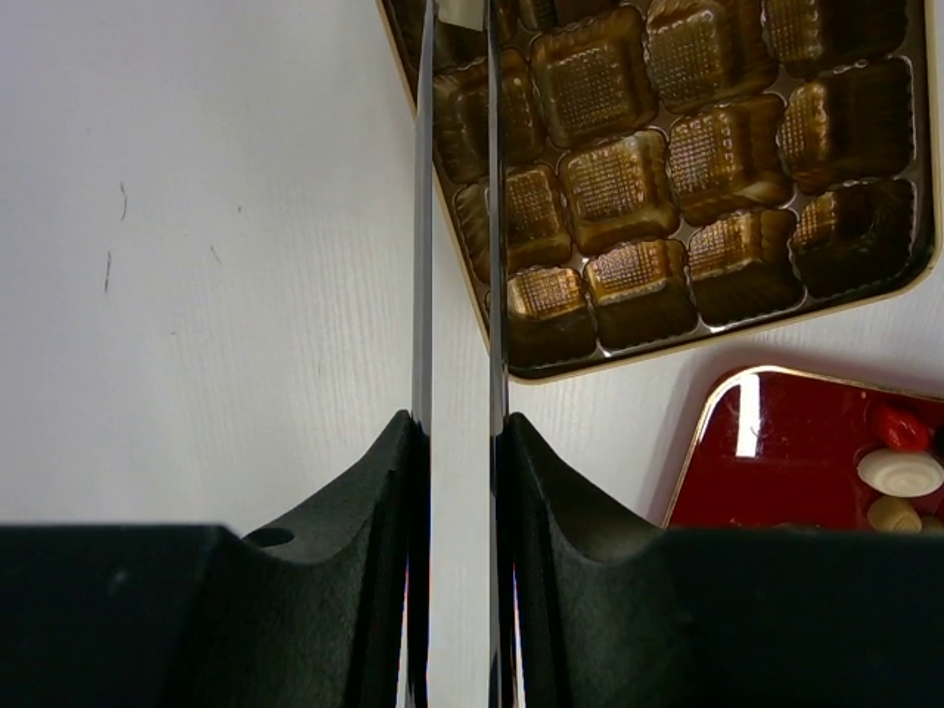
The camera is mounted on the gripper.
Tell me how far into the scene the red tray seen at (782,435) sits, measured from the camera. Roughly is fine.
Answer:
308 millimetres
Sideways distance, fingertips to the red tray? Roughly is fine.
Answer:
Right: 170 millimetres
